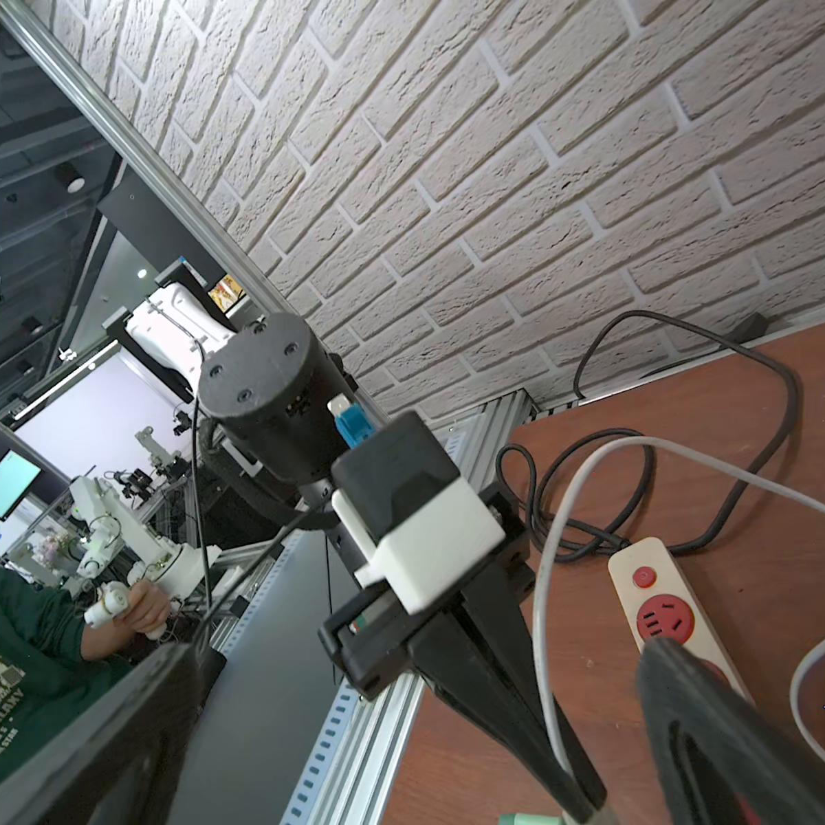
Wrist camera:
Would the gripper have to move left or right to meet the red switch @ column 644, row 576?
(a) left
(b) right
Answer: (b)
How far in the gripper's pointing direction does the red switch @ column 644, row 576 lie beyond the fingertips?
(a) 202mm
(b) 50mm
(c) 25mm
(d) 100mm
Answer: (a)
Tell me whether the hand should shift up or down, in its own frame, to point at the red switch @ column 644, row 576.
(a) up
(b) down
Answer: (b)
